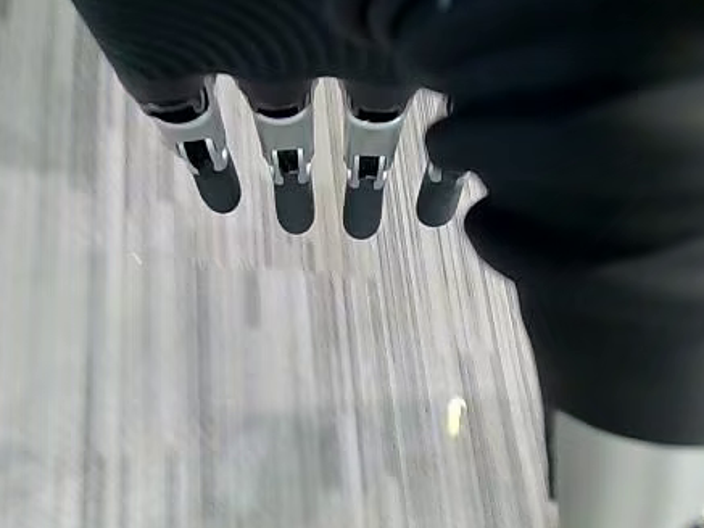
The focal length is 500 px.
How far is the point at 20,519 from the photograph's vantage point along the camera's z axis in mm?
477

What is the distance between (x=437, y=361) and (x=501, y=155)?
30.73 inches

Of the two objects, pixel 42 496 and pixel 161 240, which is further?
pixel 161 240

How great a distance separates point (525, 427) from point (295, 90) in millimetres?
872

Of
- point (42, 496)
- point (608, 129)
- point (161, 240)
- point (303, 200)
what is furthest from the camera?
point (161, 240)

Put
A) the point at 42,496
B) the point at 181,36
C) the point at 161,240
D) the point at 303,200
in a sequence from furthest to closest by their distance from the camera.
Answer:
1. the point at 161,240
2. the point at 42,496
3. the point at 303,200
4. the point at 181,36

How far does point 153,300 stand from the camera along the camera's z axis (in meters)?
0.61

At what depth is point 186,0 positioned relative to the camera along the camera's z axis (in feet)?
0.21

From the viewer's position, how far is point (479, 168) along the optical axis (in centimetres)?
6.3

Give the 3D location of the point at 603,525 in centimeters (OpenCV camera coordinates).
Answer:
(3.6, 3.7, 7.1)

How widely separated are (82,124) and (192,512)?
1.598ft

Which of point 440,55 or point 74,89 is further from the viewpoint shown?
point 74,89

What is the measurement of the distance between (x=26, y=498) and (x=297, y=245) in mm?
440

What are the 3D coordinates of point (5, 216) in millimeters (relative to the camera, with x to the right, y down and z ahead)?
(-383, -52, 563)

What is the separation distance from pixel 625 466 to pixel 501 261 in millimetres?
31

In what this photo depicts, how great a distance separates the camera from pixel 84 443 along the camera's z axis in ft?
1.72

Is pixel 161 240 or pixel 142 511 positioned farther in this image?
pixel 161 240

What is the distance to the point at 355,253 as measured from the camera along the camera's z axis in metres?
0.80

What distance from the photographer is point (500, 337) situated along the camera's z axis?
0.90 meters

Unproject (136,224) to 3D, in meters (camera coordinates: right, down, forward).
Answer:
(-0.268, -0.048, 0.632)

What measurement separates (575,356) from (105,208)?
651mm

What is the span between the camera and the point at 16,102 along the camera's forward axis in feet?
2.01

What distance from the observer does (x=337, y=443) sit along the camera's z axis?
669 mm
